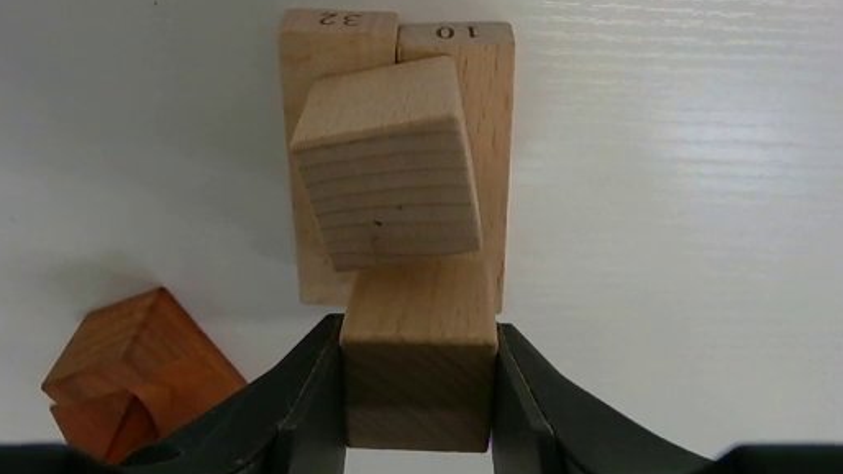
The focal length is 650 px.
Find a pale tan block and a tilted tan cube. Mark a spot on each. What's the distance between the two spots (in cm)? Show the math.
Pale tan block: pixel (419, 355), depth ≈ 12.2 cm
Tilted tan cube: pixel (387, 168), depth ≈ 11.6 cm
Difference across the image ≈ 3.5 cm
Depth difference = 12.2 − 11.6 = 0.6 cm
Straight-line distance = √(difference across the image² + depth difference²) = √(3.5² + 0.6²) = 3.6 cm
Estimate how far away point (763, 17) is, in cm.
14.1
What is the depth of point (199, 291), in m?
0.190
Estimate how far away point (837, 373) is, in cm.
20.6
